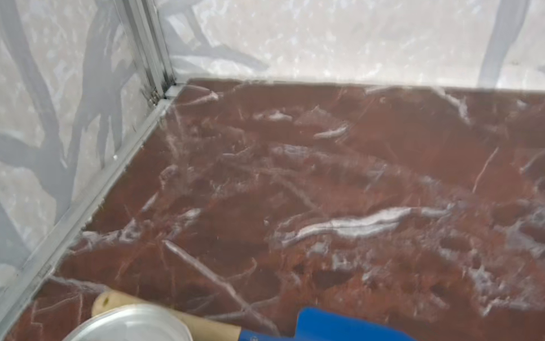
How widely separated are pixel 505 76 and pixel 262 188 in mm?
289

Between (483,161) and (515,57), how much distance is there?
0.496ft

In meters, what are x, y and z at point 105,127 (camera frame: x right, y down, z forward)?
(-0.198, -0.046, 0.451)

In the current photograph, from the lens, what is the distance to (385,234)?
10.91 inches

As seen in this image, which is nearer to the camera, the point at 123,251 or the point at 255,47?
the point at 123,251

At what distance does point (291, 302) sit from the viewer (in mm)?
242

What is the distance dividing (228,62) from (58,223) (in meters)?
0.268

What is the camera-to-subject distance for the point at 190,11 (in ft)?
1.542

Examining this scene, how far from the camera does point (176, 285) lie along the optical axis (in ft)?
0.852

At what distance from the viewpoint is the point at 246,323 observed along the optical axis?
23.4 centimetres

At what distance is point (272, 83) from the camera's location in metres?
0.446

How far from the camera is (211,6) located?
1.509ft

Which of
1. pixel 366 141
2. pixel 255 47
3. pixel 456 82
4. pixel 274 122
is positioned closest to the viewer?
pixel 366 141

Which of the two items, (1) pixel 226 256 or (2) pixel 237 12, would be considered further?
(2) pixel 237 12

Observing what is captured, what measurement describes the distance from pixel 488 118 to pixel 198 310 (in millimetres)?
302

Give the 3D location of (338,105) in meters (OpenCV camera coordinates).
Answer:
(0.067, -0.059, 0.399)

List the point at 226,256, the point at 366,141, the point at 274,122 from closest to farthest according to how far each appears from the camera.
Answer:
the point at 226,256, the point at 366,141, the point at 274,122

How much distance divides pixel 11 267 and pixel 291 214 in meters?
0.266

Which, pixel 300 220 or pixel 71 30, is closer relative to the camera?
pixel 300 220

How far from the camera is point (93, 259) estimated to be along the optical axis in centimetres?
28.3

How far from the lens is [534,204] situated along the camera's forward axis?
285 millimetres

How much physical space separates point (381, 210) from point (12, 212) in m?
0.326

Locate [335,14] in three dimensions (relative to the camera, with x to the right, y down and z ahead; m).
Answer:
(0.067, -0.154, 0.431)
